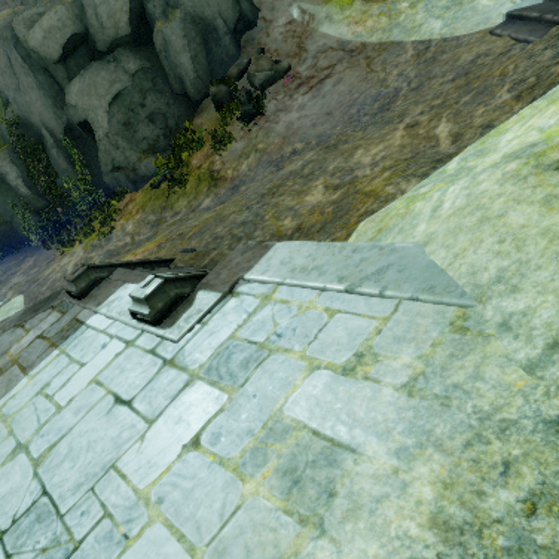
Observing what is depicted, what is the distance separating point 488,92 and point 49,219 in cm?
1913

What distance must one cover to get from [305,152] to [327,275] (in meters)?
8.80

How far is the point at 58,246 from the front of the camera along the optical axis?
19.6m

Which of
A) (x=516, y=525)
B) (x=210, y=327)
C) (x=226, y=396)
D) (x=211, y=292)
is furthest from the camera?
(x=211, y=292)

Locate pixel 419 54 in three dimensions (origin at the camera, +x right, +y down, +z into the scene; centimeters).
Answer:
(358, -586, 1324)

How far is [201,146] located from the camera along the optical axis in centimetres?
1610

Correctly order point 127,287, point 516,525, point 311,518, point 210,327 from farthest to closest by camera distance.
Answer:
point 127,287 → point 210,327 → point 311,518 → point 516,525

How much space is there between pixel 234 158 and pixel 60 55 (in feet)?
27.0

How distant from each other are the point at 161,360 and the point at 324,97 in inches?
455

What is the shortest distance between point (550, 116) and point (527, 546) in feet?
15.0

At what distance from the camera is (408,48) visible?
45.3 ft

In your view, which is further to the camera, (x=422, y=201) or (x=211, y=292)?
(x=211, y=292)

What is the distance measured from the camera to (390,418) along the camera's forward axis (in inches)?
123

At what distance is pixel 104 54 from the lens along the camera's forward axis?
17.6 metres

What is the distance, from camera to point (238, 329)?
4.84m

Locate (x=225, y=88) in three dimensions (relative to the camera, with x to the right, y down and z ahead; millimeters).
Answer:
(-1930, -6469, 16406)

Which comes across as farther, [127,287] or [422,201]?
[127,287]

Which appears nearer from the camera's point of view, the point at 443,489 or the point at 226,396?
the point at 443,489

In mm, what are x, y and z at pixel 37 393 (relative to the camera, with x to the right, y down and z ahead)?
(-3210, 1509, 5925)

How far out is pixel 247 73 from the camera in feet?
52.2

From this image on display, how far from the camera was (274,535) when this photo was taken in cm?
279

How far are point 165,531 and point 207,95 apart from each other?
16.5m

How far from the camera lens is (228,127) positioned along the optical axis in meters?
16.0
